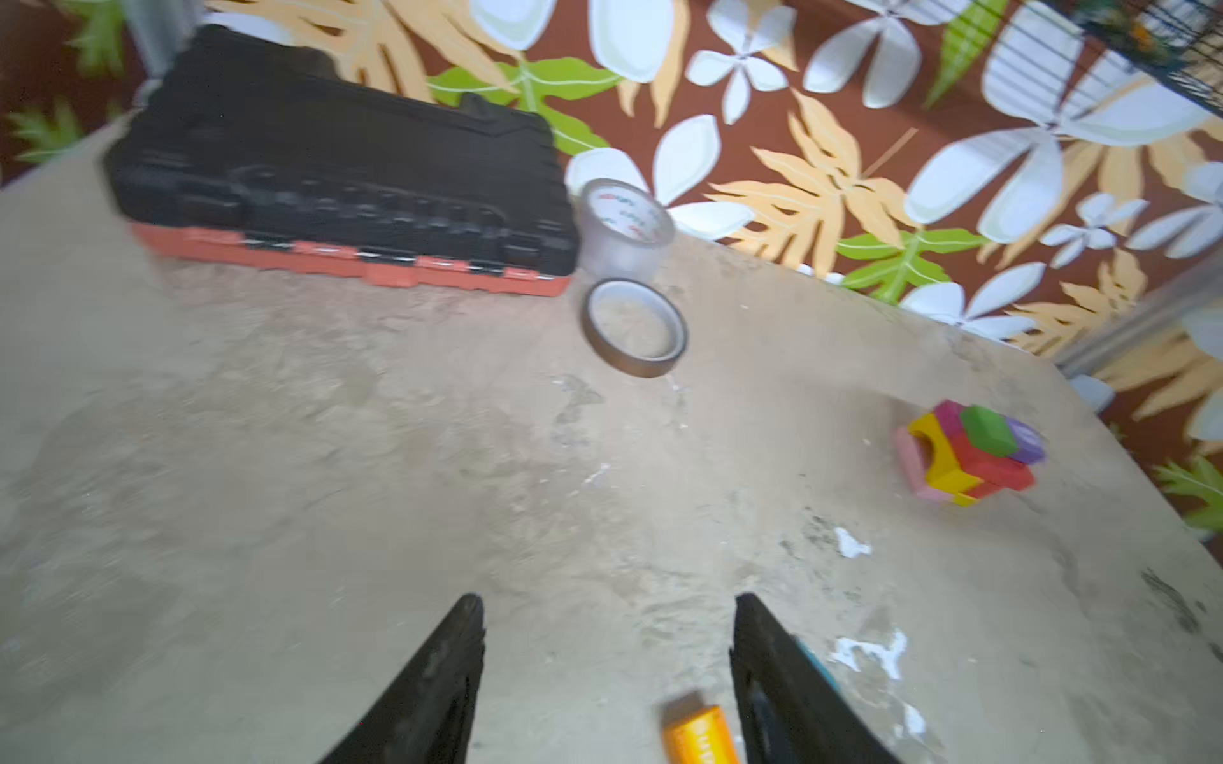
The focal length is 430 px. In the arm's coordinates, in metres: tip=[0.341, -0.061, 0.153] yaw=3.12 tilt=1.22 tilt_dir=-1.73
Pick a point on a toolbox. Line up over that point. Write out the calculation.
Toolbox: pixel (274, 165)
Where the gripper would land: (501, 709)
Error right in the image ≈ -0.179 m
Error up in the image ≈ 0.233 m
Image right, in the arm's axes = (cos(yaw), sin(yaw)) = (cos(3.12), sin(3.12)) = (-1.000, 0.022)
Image up, in the arm's axes = (-sin(yaw), cos(yaw)) = (-0.022, -1.000)
Move = error right · image right + error up · image up = -0.179 · (-1.000, 0.022) + 0.233 · (-0.022, -1.000) = (0.174, -0.237) m
Target = tip + move = (0.341, -0.061) + (0.174, -0.237) = (0.515, -0.298) m
Length of the move = √(0.174² + (-0.237)²) = 0.294 m
Lined up before the move (within 0.02 m)? 0.294 ≥ 0.02, so no
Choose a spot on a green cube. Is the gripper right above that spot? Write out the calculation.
Green cube: pixel (987, 428)
Where the gripper would land: (501, 709)
Error right in the image ≈ 0.336 m
Error up in the image ≈ 0.163 m
Image right, in the arm's axes = (cos(yaw), sin(yaw)) = (cos(3.12), sin(3.12)) = (-1.000, 0.022)
Image up, in the arm's axes = (-sin(yaw), cos(yaw)) = (-0.022, -1.000)
Move = error right · image right + error up · image up = 0.336 · (-1.000, 0.022) + 0.163 · (-0.022, -1.000) = (-0.340, -0.156) m
Target = tip + move = (0.341, -0.061) + (-0.340, -0.156) = (0.001, -0.217) m
Length of the move = √((-0.340)² + (-0.156)²) = 0.374 m
Lined up (within 0.02 m)? 0.374 ≥ 0.02, so no
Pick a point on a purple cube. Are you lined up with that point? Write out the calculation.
Purple cube: pixel (1029, 454)
Where the gripper would land: (501, 709)
Error right in the image ≈ 0.376 m
Error up in the image ≈ 0.151 m
Image right, in the arm's axes = (cos(yaw), sin(yaw)) = (cos(3.12), sin(3.12)) = (-1.000, 0.022)
Image up, in the arm's axes = (-sin(yaw), cos(yaw)) = (-0.022, -1.000)
Move = error right · image right + error up · image up = 0.376 · (-1.000, 0.022) + 0.151 · (-0.022, -1.000) = (-0.379, -0.143) m
Target = tip + move = (0.341, -0.061) + (-0.379, -0.143) = (-0.038, -0.204) m
Length of the move = √((-0.379)² + (-0.143)²) = 0.405 m
Lined up (within 0.02 m)? 0.405 ≥ 0.02, so no
